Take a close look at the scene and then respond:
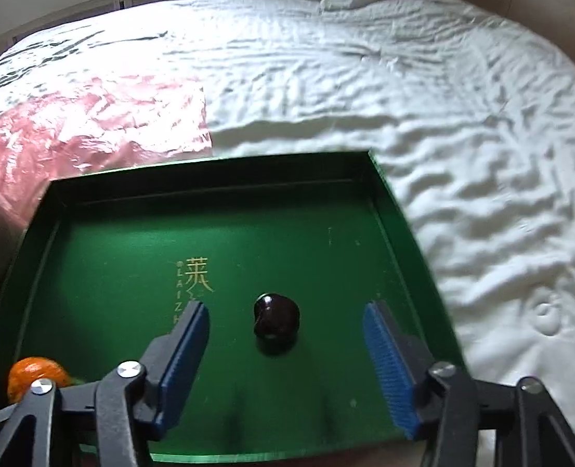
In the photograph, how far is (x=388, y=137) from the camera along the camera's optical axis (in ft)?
1.073

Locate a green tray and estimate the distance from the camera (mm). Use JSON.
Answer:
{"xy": [113, 264], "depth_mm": 222}

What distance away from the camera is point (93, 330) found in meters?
0.185

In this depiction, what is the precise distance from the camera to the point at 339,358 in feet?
0.608

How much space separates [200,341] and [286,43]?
59.2 cm

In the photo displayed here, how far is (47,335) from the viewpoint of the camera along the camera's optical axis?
0.176m

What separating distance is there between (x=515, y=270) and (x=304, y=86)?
1.143ft

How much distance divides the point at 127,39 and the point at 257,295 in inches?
30.51

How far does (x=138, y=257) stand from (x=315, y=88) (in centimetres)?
32.3

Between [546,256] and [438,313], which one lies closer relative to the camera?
[438,313]

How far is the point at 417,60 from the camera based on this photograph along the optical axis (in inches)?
20.81

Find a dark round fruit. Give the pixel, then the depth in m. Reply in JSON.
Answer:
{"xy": [276, 316], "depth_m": 0.178}

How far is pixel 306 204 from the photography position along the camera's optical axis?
27.0 centimetres

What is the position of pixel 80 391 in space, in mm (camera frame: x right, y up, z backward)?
(-58, -45, -68)

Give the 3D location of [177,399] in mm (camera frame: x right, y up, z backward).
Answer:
(-31, -47, -79)

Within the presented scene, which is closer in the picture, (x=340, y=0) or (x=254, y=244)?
(x=254, y=244)

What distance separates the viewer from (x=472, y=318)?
0.640 feet

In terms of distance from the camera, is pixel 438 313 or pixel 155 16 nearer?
pixel 438 313

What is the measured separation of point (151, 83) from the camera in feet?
1.344
